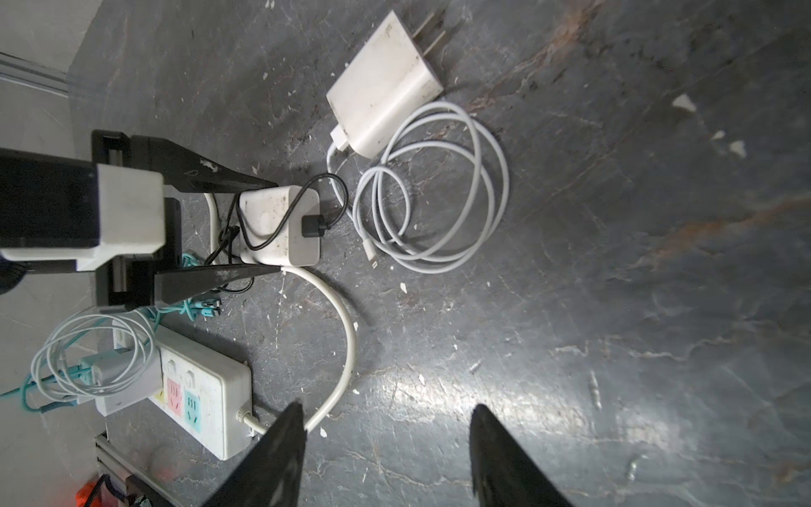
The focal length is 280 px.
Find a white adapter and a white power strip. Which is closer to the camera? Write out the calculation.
White adapter: pixel (387, 83), depth ≈ 15.7 cm
White power strip: pixel (204, 395), depth ≈ 27.6 cm
Compare the depths: 15.7 < 27.6
Answer: white adapter
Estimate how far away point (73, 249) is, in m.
0.103
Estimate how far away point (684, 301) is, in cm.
11.7
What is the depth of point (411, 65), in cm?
14.9
